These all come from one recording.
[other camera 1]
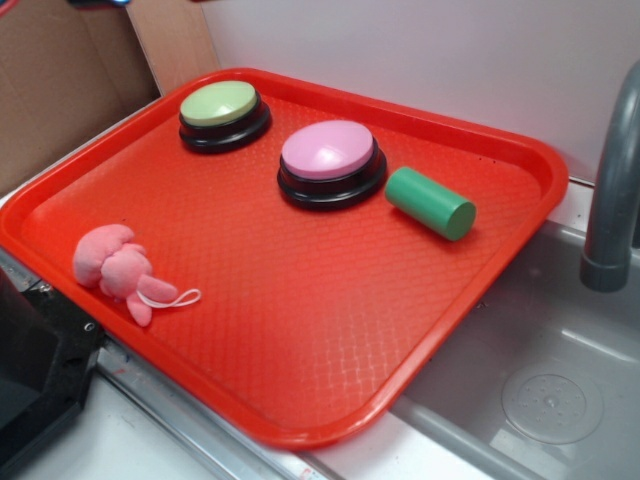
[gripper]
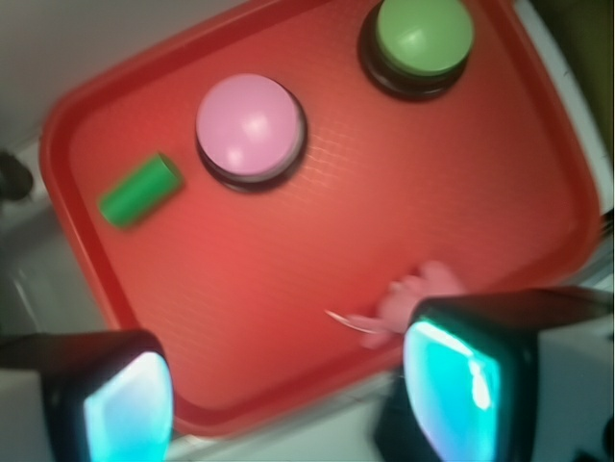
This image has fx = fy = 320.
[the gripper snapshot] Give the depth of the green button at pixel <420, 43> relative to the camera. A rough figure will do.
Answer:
21 cm.
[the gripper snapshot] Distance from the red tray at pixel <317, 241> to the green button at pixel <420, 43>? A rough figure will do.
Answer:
16 cm.
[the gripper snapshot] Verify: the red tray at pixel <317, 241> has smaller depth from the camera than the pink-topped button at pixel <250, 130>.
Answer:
No.
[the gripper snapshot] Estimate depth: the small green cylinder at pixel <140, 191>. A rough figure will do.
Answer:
24 cm.
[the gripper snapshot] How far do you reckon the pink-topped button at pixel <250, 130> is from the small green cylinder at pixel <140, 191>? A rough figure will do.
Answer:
10 cm.
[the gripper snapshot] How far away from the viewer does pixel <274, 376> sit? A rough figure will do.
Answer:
26 cm.
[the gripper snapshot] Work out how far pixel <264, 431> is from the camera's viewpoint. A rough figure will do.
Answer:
26 cm.
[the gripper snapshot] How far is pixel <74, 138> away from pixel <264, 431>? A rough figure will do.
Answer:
30 cm.
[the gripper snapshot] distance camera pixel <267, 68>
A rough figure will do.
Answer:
25 cm.
